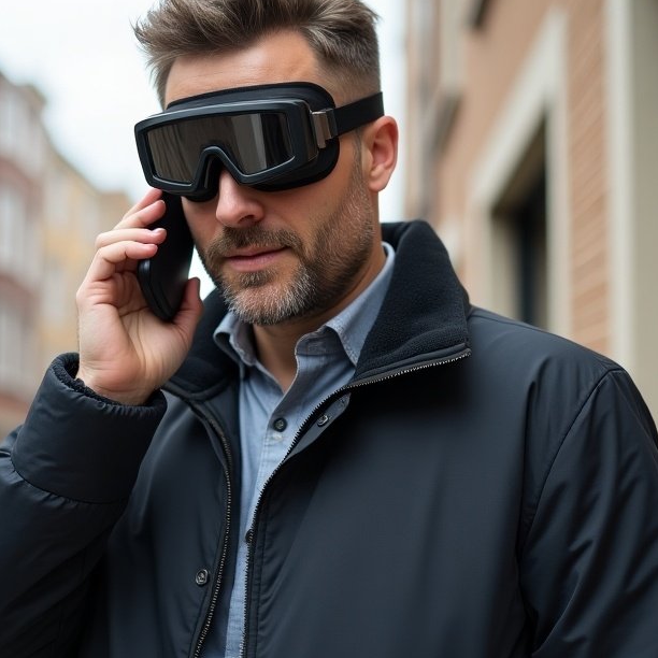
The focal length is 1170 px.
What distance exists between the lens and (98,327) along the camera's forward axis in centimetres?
184

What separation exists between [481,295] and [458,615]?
257 inches

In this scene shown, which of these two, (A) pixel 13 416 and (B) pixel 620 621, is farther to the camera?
(A) pixel 13 416

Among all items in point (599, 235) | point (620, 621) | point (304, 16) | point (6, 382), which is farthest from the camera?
point (6, 382)

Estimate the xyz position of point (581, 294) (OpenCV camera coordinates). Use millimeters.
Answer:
(949, -130, 4475)

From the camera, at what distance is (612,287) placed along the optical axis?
387cm

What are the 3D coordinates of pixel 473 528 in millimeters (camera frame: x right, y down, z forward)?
(194, 268, 1571)

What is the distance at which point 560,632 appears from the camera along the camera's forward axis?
1514 millimetres

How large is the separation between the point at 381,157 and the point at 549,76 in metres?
3.36

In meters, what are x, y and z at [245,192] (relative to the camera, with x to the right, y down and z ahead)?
(-0.13, -0.21, 1.81)

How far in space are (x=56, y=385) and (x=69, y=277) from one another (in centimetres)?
4509

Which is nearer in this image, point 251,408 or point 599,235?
point 251,408

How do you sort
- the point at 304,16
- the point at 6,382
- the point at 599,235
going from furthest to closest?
1. the point at 6,382
2. the point at 599,235
3. the point at 304,16

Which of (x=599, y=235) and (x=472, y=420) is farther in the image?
(x=599, y=235)

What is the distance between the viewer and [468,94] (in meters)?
8.76

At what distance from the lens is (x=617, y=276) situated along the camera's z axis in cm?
375

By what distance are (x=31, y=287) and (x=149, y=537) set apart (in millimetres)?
37320

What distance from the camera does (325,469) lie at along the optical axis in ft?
5.55

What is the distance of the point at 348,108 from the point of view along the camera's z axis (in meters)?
1.87

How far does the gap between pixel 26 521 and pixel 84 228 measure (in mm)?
46645

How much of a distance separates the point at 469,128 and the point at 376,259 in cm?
690

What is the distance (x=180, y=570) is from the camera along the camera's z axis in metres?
1.72

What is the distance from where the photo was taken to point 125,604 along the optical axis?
1.76 metres
